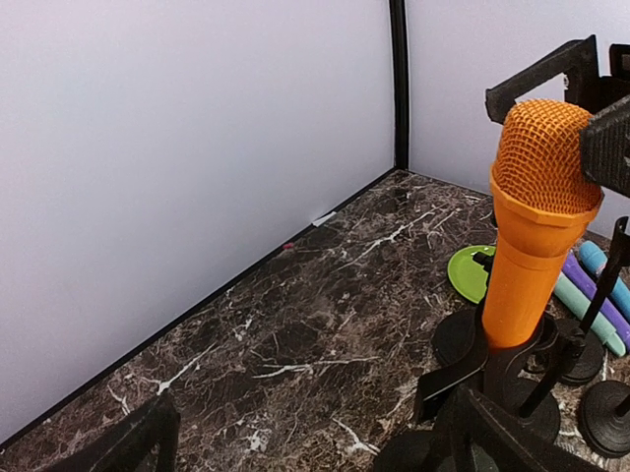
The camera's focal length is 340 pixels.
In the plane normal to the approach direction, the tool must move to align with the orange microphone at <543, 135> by 8.1 centimeters right and 8.1 centimeters up.
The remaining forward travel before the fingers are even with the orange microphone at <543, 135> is 3.9 centimeters.
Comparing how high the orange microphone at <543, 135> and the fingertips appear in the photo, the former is higher.
